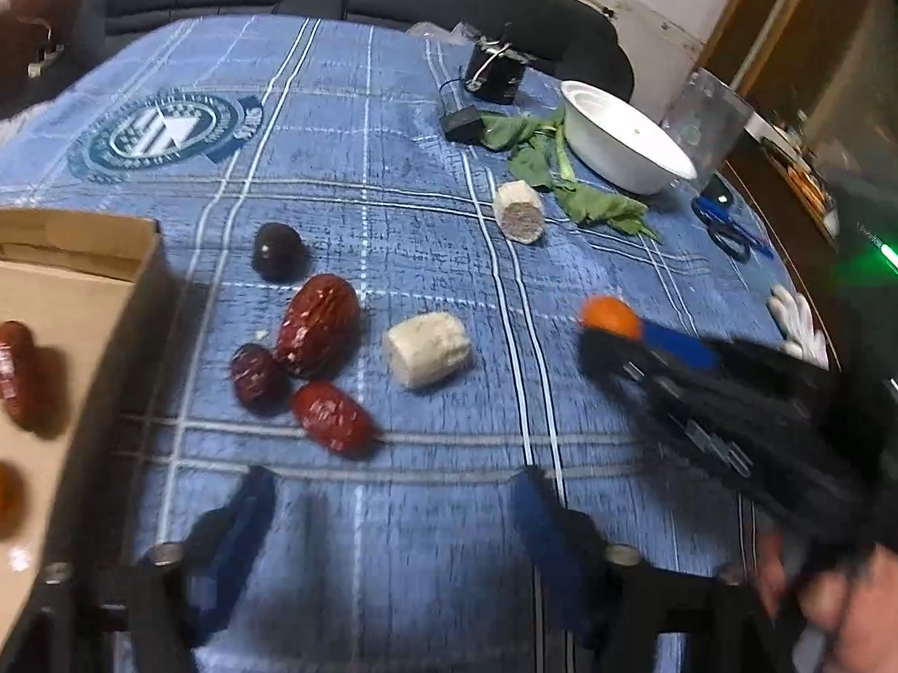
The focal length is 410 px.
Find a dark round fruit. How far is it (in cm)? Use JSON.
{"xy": [279, 249], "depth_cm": 17.4}
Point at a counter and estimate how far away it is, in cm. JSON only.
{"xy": [399, 571], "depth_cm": 13.2}
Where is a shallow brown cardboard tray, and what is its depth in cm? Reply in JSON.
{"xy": [63, 275], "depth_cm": 15.7}
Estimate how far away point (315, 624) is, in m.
0.117
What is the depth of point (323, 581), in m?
0.125
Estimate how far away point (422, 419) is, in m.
0.163
